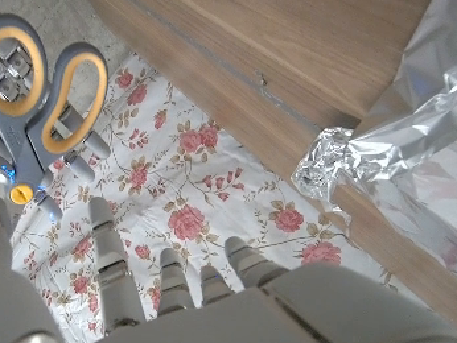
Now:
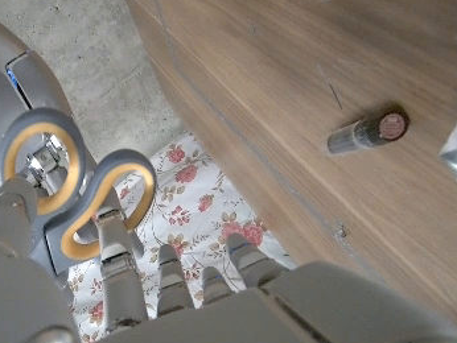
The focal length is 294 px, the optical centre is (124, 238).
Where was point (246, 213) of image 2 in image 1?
[199, 117]
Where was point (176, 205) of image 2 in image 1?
[133, 128]
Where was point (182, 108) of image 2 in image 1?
[122, 27]
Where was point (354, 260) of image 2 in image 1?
[281, 110]
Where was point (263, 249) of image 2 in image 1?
[220, 148]
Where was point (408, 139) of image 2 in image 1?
out of view
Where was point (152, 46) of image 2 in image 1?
out of view
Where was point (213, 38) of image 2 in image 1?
out of view
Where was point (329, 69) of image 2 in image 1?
out of view
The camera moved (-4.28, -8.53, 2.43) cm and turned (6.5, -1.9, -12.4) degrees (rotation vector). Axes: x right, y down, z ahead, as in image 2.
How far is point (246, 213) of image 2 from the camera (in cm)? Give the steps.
In image 1: (199, 117)
Lens distortion: small, but non-square pixels can throw off triangulation
Depth ≈ 72.2 cm
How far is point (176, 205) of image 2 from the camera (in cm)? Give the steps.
In image 1: (133, 128)
Lens distortion: small, but non-square pixels can throw off triangulation
Depth ≈ 81.7 cm
